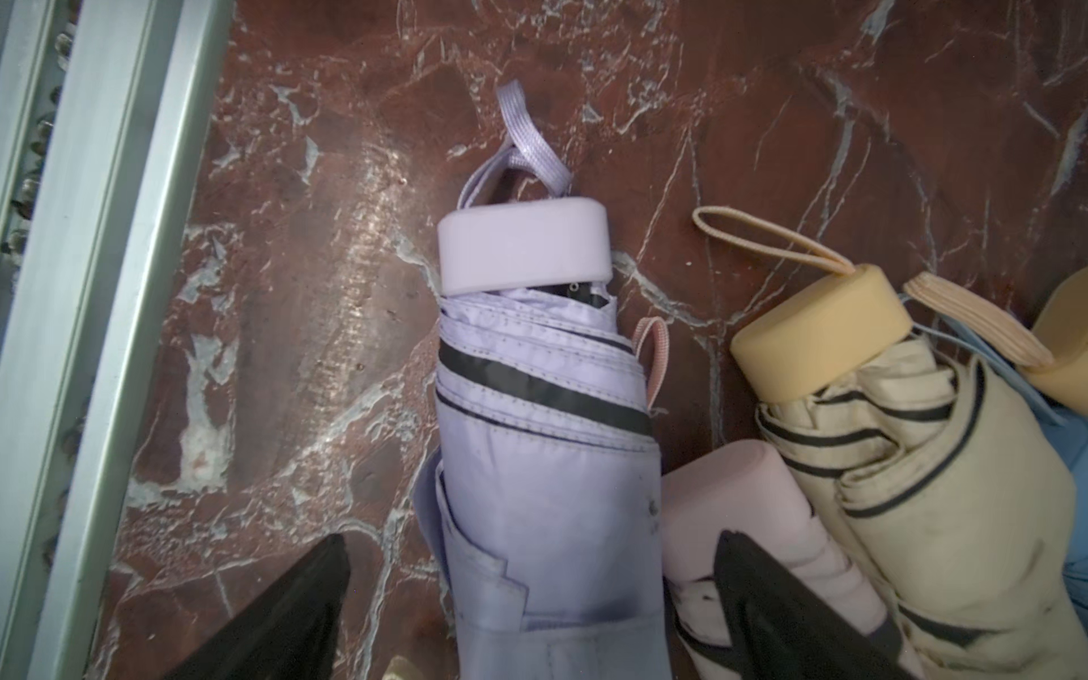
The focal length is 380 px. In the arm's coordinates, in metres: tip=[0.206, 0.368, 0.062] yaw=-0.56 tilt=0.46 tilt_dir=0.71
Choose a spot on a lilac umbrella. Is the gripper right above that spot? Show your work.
Lilac umbrella: at (547, 447)
Spot straight below the gripper: (536, 548)
Offset right in the image ~ 0.003 m
Offset up in the image ~ 0.024 m
Image right, in the arm's axes = (cos(yaw), sin(yaw)) = (cos(-0.56), sin(-0.56)) = (0.847, -0.531)
Image up, in the arm's axes = (-sin(yaw), cos(yaw)) = (0.531, 0.847)
Move = offset right * image right + offset up * image up = 0.003 * (0.847, -0.531) + 0.024 * (0.531, 0.847) = (0.015, 0.019) m
Target = tip + move = (0.206, 0.368) + (0.015, 0.019) = (0.221, 0.387) m
Distance to move = sqrt(0.015**2 + 0.019**2) = 0.024 m
Lined up (within 0.02 m)? 0.024 >= 0.02, so no
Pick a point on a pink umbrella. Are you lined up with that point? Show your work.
Pink umbrella: at (748, 488)
Spot straight below the gripper: (536, 548)
Offset right in the image ~ 0.068 m
Offset up in the image ~ 0.007 m
Image right, in the arm's axes = (cos(yaw), sin(yaw)) = (cos(-0.56), sin(-0.56)) = (0.847, -0.531)
Image up, in the arm's axes = (-sin(yaw), cos(yaw)) = (0.531, 0.847)
Move = offset right * image right + offset up * image up = 0.068 * (0.847, -0.531) + 0.007 * (0.531, 0.847) = (0.061, -0.030) m
Target = tip + move = (0.206, 0.368) + (0.061, -0.030) = (0.267, 0.338) m
Distance to move = sqrt(0.061**2 + (-0.030)**2) = 0.068 m
Lined up (within 0.02 m)? 0.068 >= 0.02, so no
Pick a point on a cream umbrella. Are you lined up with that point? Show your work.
Cream umbrella: at (919, 471)
Spot straight below the gripper: (536, 548)
Offset right in the image ~ 0.116 m
Offset up in the image ~ 0.013 m
Image right, in the arm's axes = (cos(yaw), sin(yaw)) = (cos(-0.56), sin(-0.56)) = (0.847, -0.531)
Image up, in the arm's axes = (-sin(yaw), cos(yaw)) = (0.531, 0.847)
Move = offset right * image right + offset up * image up = 0.116 * (0.847, -0.531) + 0.013 * (0.531, 0.847) = (0.105, -0.051) m
Target = tip + move = (0.206, 0.368) + (0.105, -0.051) = (0.311, 0.317) m
Distance to move = sqrt(0.105**2 + (-0.051)**2) = 0.117 m
Lined up (within 0.02 m)? 0.117 >= 0.02, so no
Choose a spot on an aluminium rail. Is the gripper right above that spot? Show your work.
Aluminium rail: at (106, 294)
Spot straight below the gripper: (536, 548)
Offset right in the image ~ -0.144 m
Offset up in the image ~ 0.062 m
Image right, in the arm's axes = (cos(yaw), sin(yaw)) = (cos(-0.56), sin(-0.56)) = (0.847, -0.531)
Image up, in the arm's axes = (-sin(yaw), cos(yaw)) = (0.531, 0.847)
Move = offset right * image right + offset up * image up = -0.144 * (0.847, -0.531) + 0.062 * (0.531, 0.847) = (-0.089, 0.129) m
Target = tip + move = (0.206, 0.368) + (-0.089, 0.129) = (0.117, 0.497) m
Distance to move = sqrt((-0.089)**2 + 0.129**2) = 0.157 m
Lined up (within 0.02 m)? 0.157 >= 0.02, so no
